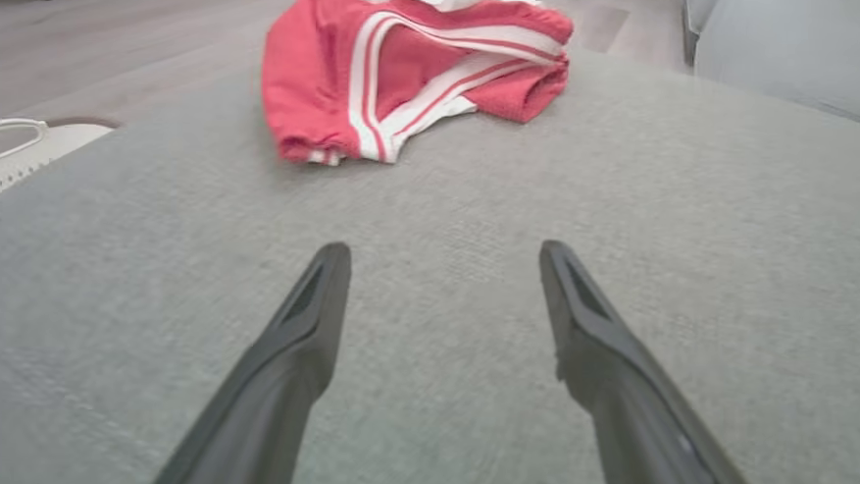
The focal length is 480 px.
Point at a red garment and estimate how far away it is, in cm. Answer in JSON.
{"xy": [378, 68], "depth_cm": 27.2}
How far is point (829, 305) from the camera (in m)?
0.20
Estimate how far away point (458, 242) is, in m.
0.20
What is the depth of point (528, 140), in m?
0.27
